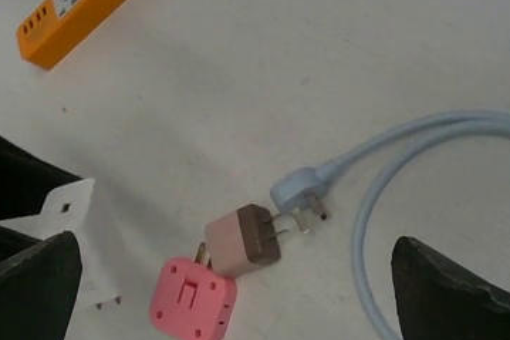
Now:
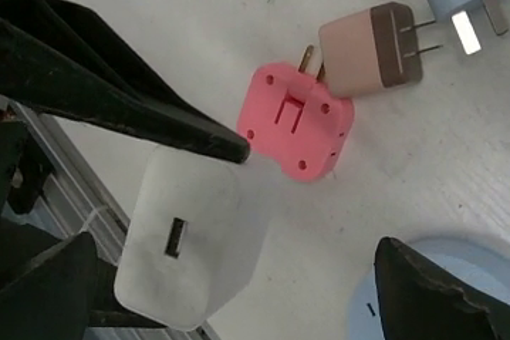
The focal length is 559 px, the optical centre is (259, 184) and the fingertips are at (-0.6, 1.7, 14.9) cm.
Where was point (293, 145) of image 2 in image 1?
[190, 318]
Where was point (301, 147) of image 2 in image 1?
[197, 318]
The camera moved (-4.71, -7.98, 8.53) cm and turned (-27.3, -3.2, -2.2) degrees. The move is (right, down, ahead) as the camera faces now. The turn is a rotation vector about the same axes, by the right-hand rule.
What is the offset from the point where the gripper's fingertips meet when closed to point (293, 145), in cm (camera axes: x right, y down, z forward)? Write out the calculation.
In image 1: (190, 318)
Lens distortion: small
With the camera's turn undone = (190, 318) rotated by (27.3, 3.2, 2.2) degrees = (222, 44)
Disparity in y = 44 - 145 = -101 px
Pixels from centre = 44 - 184 = -140 px
Depth = (focal length · move down - pixels from centre · move ahead) / disparity = (559 · (-7.98) - (-140) · 8.53) / (-101) = (-4460.82 - (-1194.2)) / (-101) = -3266.62 / (-101) = 32.3 cm
Right of the camera = (x - centre x) · depth / focal length = (293 - 259) · 32.3 / 559 = 2.0 cm
Down from the camera = (y - centre y) · depth / focal length = (145 - 184) · 32.3 / 559 = -2.3 cm
Offset = (right, down, depth) - fingertips = (2.0, -2.3, 32.3) - (-0.6, 1.7, 14.9) = (2.6, -4.0, 17.4) cm
Would closing now pinch that exact spot? no
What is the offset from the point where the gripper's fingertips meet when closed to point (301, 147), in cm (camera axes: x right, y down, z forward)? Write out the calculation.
In image 1: (197, 318)
Lens distortion: small
With the camera's turn undone = (197, 318) rotated by (27.3, 3.2, 2.2) degrees = (229, 45)
Disparity in y = 45 - 147 = -102 px
Pixels from centre = 45 - 184 = -139 px
Depth = (focal length · move down - pixels from centre · move ahead) / disparity = (559 · (-7.98) - (-139) · 8.53) / (-102) = (-4460.82 - (-1185.67)) / (-102) = -3275.15 / (-102) = 32.1 cm
Right of the camera = (x - centre x) · depth / focal length = (301 - 259) · 32.1 / 559 = 2.4 cm
Down from the camera = (y - centre y) · depth / focal length = (147 - 184) · 32.1 / 559 = -2.1 cm
Offset = (right, down, depth) - fingertips = (2.4, -2.1, 32.1) - (-0.6, 1.7, 14.9) = (3.0, -3.8, 17.2) cm
Would closing now pinch that exact spot? no
